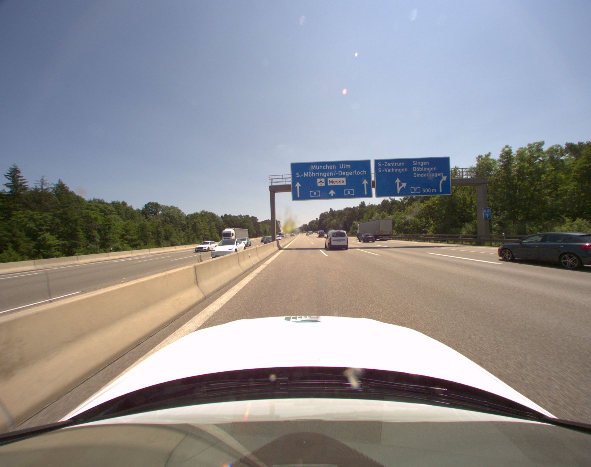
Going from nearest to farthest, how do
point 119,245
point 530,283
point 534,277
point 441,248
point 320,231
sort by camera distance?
point 530,283 → point 534,277 → point 441,248 → point 119,245 → point 320,231

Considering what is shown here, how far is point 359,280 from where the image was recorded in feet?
23.1

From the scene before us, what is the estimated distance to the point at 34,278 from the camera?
511 inches

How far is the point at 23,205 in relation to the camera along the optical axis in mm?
47713

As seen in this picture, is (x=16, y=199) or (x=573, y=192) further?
(x=16, y=199)

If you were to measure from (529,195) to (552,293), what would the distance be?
3399 centimetres

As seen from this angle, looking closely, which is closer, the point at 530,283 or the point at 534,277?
the point at 530,283

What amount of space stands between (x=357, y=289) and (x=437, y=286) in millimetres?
2233

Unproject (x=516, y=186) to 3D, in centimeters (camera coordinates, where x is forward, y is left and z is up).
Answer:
(2854, -2795, 579)

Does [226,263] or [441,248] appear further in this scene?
[441,248]

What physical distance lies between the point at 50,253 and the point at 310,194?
52756 millimetres

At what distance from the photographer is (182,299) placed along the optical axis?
14.4 feet

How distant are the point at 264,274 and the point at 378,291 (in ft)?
13.9

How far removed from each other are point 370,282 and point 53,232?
77628 millimetres

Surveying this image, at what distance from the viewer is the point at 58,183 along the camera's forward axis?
48.1 metres

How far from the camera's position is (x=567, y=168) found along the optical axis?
26012mm

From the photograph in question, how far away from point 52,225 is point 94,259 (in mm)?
40688

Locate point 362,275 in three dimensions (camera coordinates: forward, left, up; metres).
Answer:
(7.88, -2.24, -1.51)

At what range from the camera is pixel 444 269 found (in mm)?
8731

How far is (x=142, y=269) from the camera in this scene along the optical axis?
45.7 feet

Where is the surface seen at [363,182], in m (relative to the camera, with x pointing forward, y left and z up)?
(24.61, -7.14, 5.49)

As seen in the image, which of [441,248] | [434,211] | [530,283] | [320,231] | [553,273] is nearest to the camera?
[530,283]

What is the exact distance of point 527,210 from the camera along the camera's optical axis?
93.1 feet
